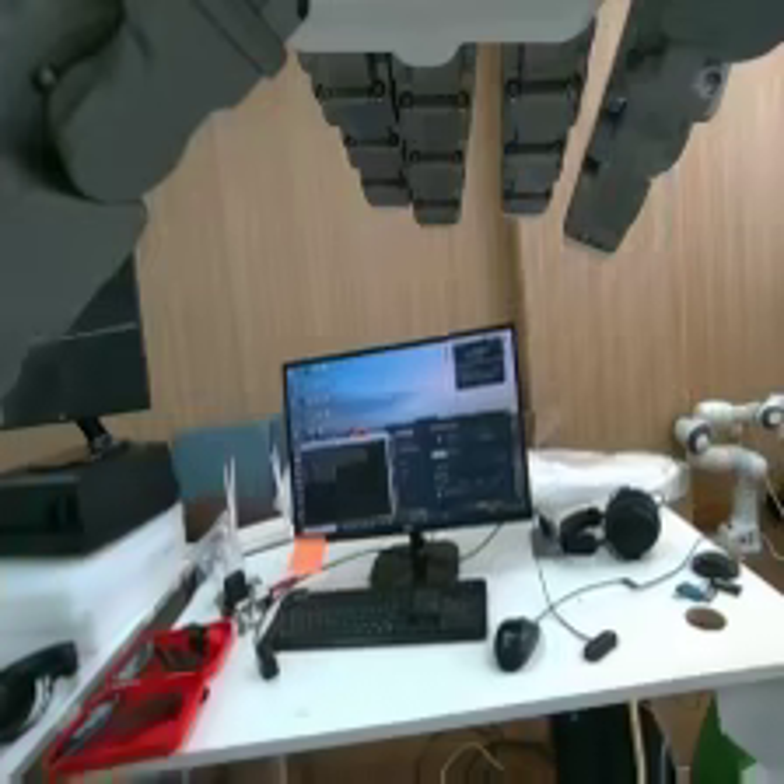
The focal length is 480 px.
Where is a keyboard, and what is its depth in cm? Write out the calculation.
Pixel: (449, 614)
Opposite edges: (273, 622), (483, 610)
Apparent size = sqrt((483 - 273)^2 + (622 - 610)^2) = 210 px
Real size: about 42.5 cm
Depth = focal length * real size / apparent size = 480 * 42.5 / 210 = 97.1 cm
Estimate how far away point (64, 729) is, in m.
0.783
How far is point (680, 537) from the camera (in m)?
1.044
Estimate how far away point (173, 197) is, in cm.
276.2
